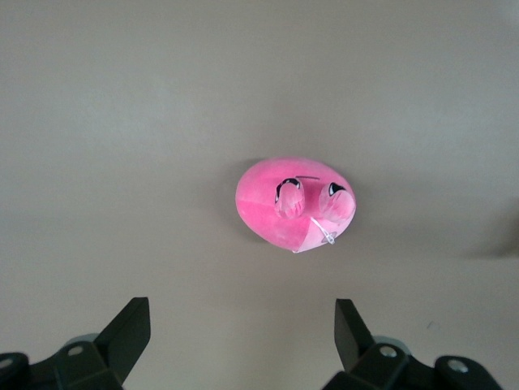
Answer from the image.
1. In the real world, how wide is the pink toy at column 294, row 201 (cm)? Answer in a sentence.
I'd estimate 17.2 cm.
